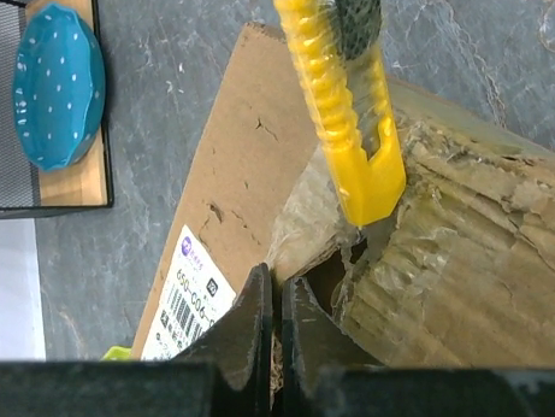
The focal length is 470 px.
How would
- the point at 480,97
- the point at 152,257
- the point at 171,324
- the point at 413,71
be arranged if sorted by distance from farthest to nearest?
the point at 152,257 → the point at 413,71 → the point at 480,97 → the point at 171,324

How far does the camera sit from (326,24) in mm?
86

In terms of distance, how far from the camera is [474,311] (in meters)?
0.112

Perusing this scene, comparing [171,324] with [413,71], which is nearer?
[171,324]

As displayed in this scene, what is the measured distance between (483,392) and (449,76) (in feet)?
1.019

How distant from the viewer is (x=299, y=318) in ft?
0.323

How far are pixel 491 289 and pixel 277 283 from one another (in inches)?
2.15

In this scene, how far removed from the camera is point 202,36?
45.6 centimetres

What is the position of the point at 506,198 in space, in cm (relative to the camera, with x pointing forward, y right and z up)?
(10.9, 5.3, 0.2)

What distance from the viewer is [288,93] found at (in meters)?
0.156

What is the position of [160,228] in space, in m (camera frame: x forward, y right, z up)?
(0.507, -0.125, -0.021)

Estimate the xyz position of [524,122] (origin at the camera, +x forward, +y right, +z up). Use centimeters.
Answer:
(28.2, 14.9, 5.2)

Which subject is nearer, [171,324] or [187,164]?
[171,324]

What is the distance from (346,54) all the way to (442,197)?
0.048 metres

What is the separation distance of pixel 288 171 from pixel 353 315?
0.049 m

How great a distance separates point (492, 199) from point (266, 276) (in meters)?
0.062

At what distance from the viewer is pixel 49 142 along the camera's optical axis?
1.971 ft

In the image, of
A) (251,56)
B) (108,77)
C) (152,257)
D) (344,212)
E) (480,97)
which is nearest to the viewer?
(344,212)

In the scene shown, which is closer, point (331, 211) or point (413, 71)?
point (331, 211)

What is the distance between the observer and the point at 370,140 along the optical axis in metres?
0.107

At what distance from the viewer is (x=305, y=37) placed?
0.086m

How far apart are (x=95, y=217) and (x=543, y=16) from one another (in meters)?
0.510

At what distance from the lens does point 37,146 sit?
24.13 inches
